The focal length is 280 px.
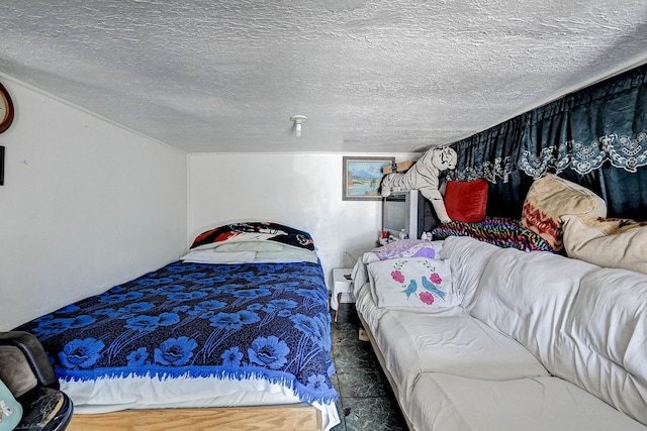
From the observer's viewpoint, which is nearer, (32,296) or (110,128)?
(32,296)

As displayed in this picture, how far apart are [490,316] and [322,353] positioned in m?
1.12

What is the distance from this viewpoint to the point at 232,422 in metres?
1.23

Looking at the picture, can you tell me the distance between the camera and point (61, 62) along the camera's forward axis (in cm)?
131

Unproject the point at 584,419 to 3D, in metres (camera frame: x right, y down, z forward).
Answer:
(0.92, 0.72, 0.99)

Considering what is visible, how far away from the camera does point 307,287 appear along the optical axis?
6.80 ft

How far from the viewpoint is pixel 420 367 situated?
1.38 m

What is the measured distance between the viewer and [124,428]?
1229 millimetres

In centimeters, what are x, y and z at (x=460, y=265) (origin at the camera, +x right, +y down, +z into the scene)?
(106, 39, 218)

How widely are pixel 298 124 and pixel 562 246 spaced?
1.92m

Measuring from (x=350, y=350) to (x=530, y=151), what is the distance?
2.08 meters

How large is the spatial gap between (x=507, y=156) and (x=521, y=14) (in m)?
1.46

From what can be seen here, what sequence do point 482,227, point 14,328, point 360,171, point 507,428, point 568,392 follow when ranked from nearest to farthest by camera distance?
1. point 507,428
2. point 568,392
3. point 14,328
4. point 482,227
5. point 360,171

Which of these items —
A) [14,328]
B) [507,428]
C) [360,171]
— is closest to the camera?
[507,428]

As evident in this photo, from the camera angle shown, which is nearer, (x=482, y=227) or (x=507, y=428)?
(x=507, y=428)

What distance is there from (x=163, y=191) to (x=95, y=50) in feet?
6.58

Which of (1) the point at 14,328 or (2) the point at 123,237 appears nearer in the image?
(1) the point at 14,328

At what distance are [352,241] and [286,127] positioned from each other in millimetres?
1814

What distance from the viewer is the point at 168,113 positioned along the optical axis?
6.80 ft

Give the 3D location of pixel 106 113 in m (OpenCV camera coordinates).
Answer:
(-1.58, -0.75, 2.05)

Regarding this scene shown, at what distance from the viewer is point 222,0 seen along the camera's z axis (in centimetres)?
91

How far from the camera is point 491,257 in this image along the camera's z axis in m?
1.89

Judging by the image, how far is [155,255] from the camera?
9.44 feet
